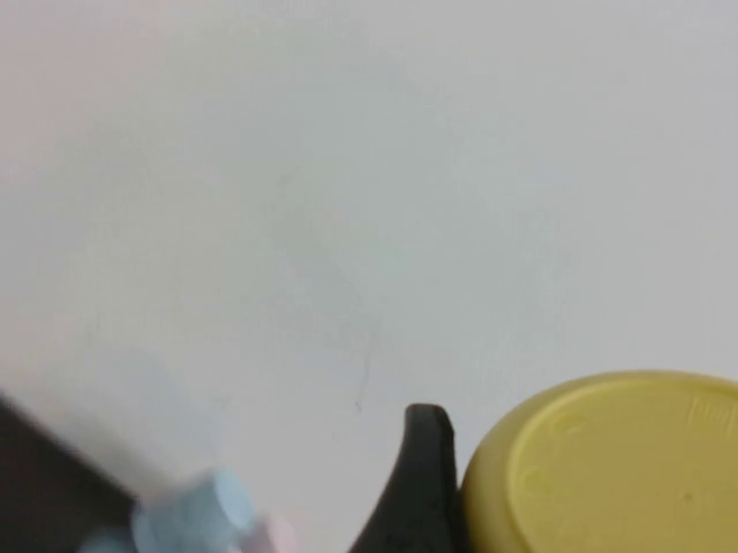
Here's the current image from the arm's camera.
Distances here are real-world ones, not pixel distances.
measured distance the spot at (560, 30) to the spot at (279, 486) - 0.548 metres
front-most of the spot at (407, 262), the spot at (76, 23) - The spot at (76, 23)
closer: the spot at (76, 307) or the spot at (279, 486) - The spot at (76, 307)
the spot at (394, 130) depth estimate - 0.613 metres
